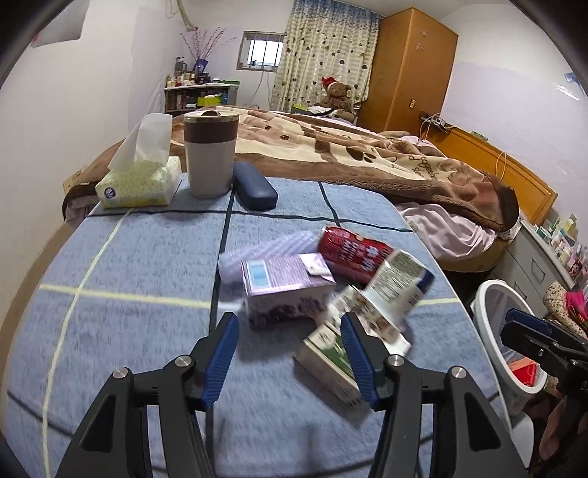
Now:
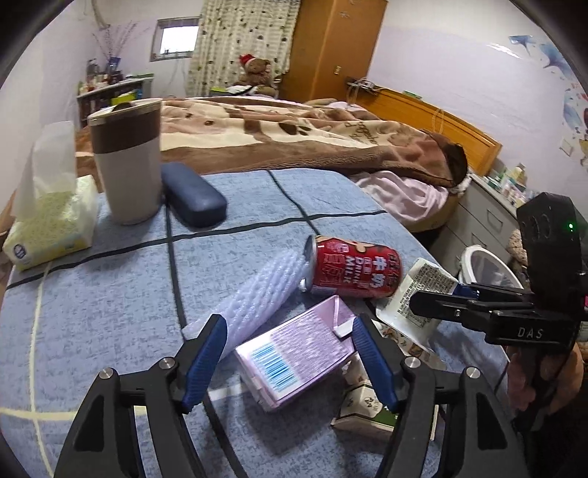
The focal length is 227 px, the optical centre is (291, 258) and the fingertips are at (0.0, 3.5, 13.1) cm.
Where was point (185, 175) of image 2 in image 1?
[251, 172]
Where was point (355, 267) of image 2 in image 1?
[350, 249]
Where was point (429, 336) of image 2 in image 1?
[402, 319]
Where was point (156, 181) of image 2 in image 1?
[228, 172]
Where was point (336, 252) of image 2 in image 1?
[338, 235]
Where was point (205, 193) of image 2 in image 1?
[262, 186]
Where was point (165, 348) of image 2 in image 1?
[202, 272]
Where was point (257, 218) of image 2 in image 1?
[297, 212]
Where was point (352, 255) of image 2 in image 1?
[350, 240]
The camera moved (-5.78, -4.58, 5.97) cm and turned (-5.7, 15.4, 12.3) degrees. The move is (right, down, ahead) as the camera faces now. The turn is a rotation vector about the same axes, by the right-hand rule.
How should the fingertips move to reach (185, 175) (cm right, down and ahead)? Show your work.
Match in image 1: (251, 172)
Lens distortion: too large to triangulate
Depth ≈ 26.1 cm
Right of the camera ≈ -13.9 cm
Down from the camera ≈ -10.9 cm
Offset = (right, down, depth) - fingertips = (-13.9, -10.9, 26.1) - (0.0, 3.5, 13.1) = (-13.9, -14.4, 13.0) cm
Is that point where the fingertips would close? no
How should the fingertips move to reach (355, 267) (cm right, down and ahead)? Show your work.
Match in image 1: (350, 249)
Lens distortion: small
With the camera's turn undone = (350, 249) rotated by (5.7, -15.4, -12.3) degrees = (283, 221)
Shift in x = 283 - 355 = -72 px
Pixels from centre = 283 - 291 = -8 px
Depth = (focal length × move right - pixels from centre × move ahead) / shift = (227 × (-5.78) - (-8) × 5.97) / (-72) = (-1312.06 - (-47.76)) / (-72) = -1264.3 / (-72) = 17.6 cm
Right of the camera ≈ 5.1 cm
Down from the camera ≈ 0.8 cm
Offset = (right, down, depth) - fingertips = (5.1, 0.8, 17.6) - (0.0, 3.5, 13.1) = (5.1, -2.7, 4.5) cm
Is that point where the fingertips would close? no
